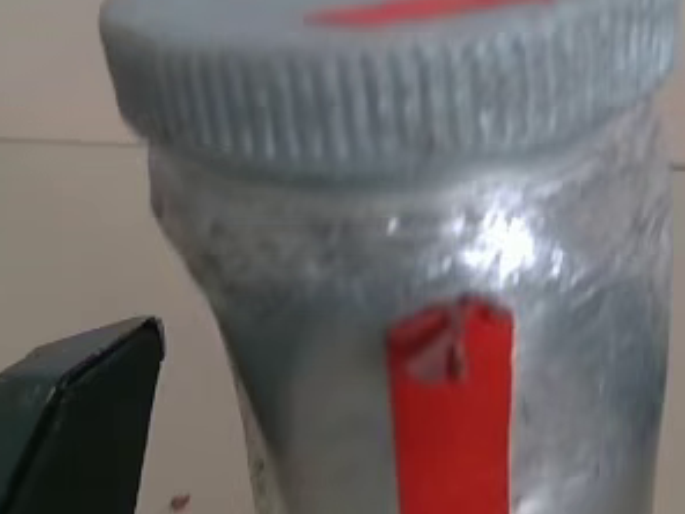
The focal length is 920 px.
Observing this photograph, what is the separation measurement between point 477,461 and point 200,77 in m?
0.037

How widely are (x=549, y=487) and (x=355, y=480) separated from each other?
1.9 centimetres

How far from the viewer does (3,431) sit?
0.071m

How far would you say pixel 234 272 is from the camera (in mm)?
72

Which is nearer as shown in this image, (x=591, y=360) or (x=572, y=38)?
(x=572, y=38)

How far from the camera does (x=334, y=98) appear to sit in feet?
0.201

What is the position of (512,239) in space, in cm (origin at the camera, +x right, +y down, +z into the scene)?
(1.3, -0.1, 6.9)

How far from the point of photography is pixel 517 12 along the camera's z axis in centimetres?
6.2

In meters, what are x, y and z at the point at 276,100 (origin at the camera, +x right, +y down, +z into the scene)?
(-0.004, -0.011, 0.063)

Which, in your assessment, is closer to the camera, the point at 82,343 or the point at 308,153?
the point at 308,153

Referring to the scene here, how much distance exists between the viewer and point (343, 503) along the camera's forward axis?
3.11 inches

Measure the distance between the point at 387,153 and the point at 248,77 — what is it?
0.036 feet

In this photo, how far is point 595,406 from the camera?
85 mm

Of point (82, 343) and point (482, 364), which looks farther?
point (82, 343)

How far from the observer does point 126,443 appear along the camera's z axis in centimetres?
9.0

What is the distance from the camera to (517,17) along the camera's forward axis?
6.2 centimetres

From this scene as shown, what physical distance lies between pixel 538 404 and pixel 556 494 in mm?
12

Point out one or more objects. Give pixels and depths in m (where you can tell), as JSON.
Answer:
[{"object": "jar", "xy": [438, 431], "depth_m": 0.072}, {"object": "ribbed lid", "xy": [392, 31]}]
